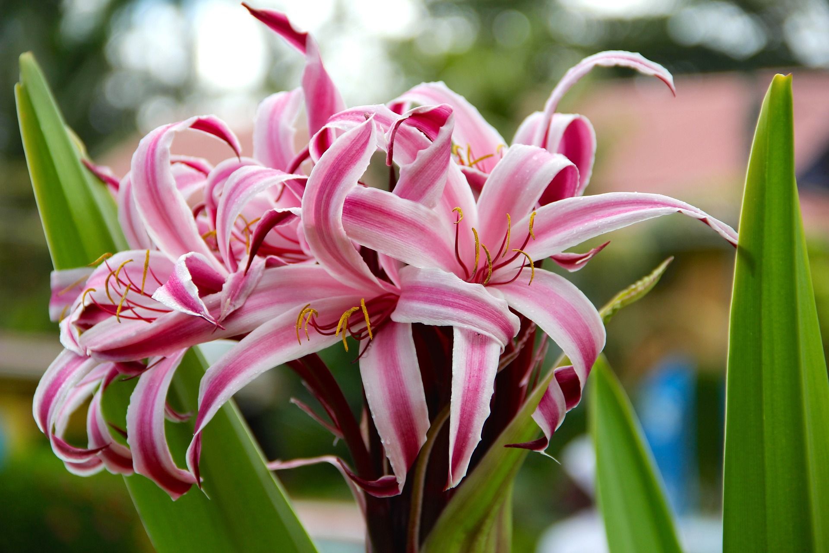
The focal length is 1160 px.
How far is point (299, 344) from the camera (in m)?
0.537
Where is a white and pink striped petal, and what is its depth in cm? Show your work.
Position in the image: (396, 395)
Opposite edges: (386, 324), (401, 488)
Size in pixels = √((401 − 386)² + (488 − 324)²) = 165 px
Real size ≈ 7.5 cm
Depth = focal length × real size / size in pixels = 1160 × 7.5 / 165 = 52.7 cm
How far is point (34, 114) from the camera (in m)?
0.680
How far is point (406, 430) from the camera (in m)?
0.524
